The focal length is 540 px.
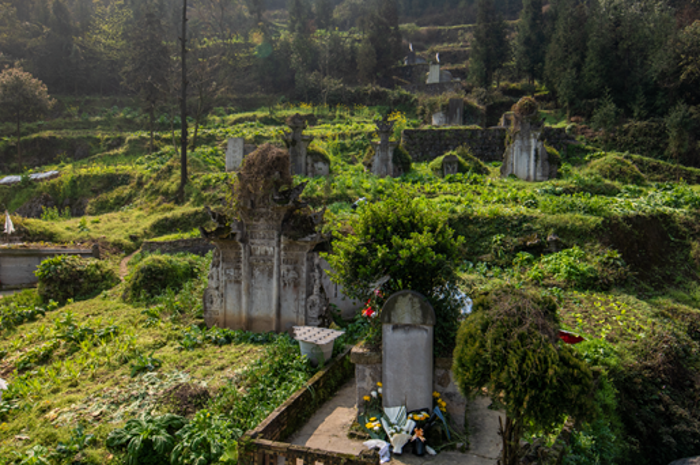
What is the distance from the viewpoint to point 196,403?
8.07 m

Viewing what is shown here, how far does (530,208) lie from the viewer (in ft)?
57.5

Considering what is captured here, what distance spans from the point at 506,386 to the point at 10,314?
40.6 ft

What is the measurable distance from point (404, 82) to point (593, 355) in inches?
1728

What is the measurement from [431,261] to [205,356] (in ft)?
16.0

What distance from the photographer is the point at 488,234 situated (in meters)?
16.0

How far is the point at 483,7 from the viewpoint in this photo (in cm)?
4260

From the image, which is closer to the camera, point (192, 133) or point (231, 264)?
point (231, 264)

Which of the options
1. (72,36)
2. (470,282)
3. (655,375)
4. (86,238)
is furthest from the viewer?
(72,36)

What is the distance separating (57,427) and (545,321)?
6.79 m

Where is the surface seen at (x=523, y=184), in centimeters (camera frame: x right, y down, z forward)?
(701, -194, 2207)

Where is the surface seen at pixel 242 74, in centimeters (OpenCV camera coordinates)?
(-1010, -1479, 5040)

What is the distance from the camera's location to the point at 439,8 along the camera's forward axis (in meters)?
77.4

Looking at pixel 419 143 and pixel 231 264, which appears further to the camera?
pixel 419 143

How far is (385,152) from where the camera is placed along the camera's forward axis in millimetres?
24616

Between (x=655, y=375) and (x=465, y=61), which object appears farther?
(x=465, y=61)

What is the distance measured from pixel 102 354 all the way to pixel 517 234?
37.3 ft

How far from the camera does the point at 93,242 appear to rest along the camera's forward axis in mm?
18430

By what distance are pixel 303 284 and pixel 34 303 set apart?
26.1 feet

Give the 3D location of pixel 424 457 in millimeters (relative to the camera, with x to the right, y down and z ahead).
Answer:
(999, 3033, 7258)

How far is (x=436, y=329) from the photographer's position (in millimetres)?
8212

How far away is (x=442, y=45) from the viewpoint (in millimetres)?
63780

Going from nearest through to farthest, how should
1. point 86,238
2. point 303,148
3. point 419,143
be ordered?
point 86,238
point 303,148
point 419,143
